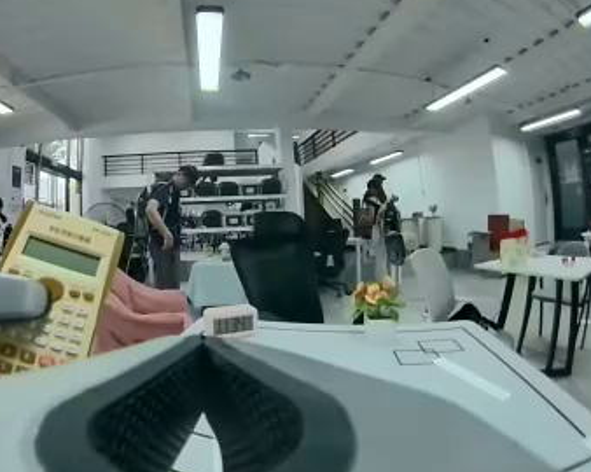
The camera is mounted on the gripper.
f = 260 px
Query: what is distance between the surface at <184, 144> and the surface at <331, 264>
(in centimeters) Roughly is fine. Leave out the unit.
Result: 306
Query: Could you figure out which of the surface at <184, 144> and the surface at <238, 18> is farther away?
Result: surface at <184, 144>
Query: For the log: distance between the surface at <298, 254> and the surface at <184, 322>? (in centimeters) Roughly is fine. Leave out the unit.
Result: 75
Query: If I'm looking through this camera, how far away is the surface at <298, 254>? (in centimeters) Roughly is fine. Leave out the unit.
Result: 142
